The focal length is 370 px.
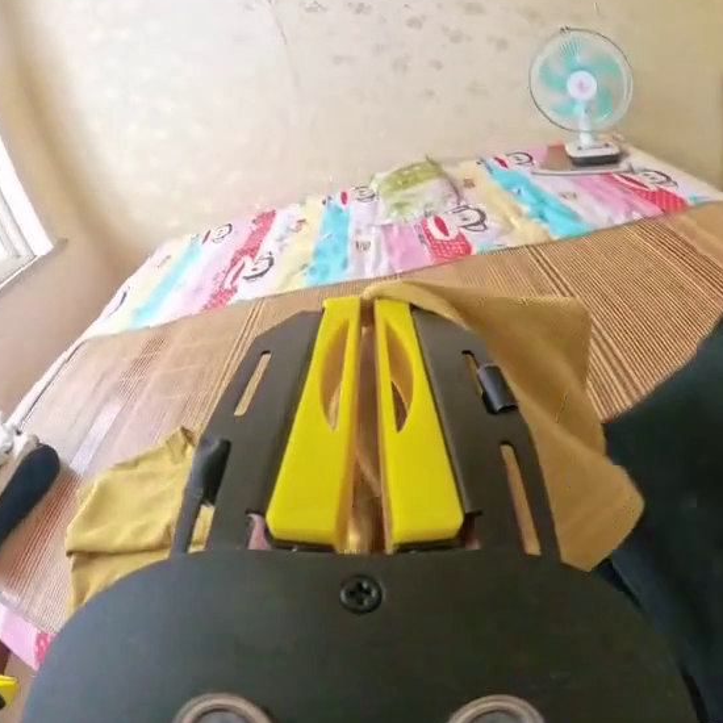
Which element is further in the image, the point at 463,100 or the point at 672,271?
the point at 463,100

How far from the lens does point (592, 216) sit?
31.79 inches

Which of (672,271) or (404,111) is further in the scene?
(404,111)

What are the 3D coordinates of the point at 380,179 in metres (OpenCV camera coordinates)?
(0.073, -0.693, 1.299)

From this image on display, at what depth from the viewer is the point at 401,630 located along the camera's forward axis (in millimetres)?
45

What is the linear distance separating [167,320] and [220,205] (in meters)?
0.76

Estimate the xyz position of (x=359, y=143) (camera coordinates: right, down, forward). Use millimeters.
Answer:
(-9, -858, 1301)

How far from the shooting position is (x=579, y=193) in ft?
2.99

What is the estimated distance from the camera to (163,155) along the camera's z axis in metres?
1.35

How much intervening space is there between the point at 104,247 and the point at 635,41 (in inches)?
107.65

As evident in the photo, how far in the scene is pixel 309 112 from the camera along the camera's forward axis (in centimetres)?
122.5

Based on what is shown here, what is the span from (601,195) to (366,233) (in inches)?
28.90

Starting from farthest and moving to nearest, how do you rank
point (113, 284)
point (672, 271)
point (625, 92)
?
point (113, 284) > point (625, 92) > point (672, 271)

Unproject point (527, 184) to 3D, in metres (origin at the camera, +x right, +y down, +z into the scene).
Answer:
(0.547, -0.563, 1.039)

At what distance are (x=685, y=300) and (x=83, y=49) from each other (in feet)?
7.63

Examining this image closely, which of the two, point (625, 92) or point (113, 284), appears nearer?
point (625, 92)

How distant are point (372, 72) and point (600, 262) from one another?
1.08 metres

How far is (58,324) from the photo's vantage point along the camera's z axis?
1.38m

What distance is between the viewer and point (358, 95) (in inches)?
46.05

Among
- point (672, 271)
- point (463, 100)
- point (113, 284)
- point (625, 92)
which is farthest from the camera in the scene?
point (113, 284)

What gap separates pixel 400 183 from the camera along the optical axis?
3.918ft

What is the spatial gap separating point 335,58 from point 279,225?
2.258 feet

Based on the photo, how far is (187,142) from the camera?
1.32m
